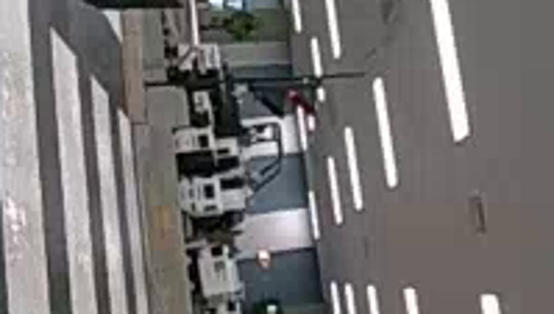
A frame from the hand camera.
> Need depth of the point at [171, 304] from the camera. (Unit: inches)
277.8 in
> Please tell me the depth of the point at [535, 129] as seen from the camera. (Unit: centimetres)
317.9 cm
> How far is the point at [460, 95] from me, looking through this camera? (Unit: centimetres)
432.7 cm
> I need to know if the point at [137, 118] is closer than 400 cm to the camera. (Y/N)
N
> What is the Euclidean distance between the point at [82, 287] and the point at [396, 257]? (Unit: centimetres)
386.7 cm
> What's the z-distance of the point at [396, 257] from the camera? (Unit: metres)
7.016 m
